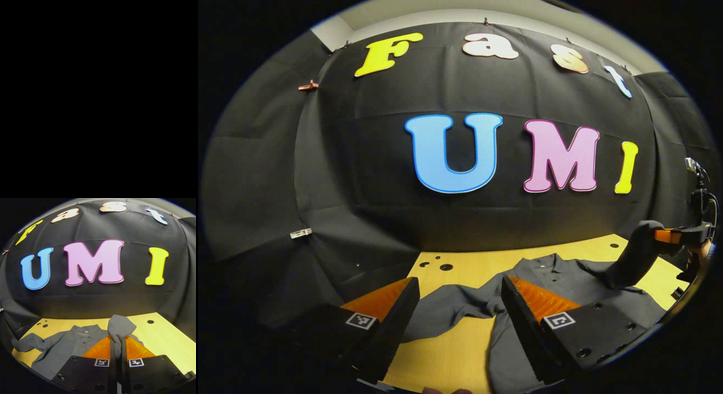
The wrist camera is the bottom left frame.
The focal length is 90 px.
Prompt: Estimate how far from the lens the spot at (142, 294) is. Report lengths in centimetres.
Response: About 54 cm.

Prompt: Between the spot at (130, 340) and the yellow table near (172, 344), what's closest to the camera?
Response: The spot at (130, 340), it seems.

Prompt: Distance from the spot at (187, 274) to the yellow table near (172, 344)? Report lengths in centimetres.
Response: Roughly 67 cm.

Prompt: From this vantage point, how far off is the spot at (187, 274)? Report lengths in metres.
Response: Looks like 0.43 m.

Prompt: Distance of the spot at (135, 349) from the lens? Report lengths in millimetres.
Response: The depth is 78 mm.

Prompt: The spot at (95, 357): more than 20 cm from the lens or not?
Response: Nope

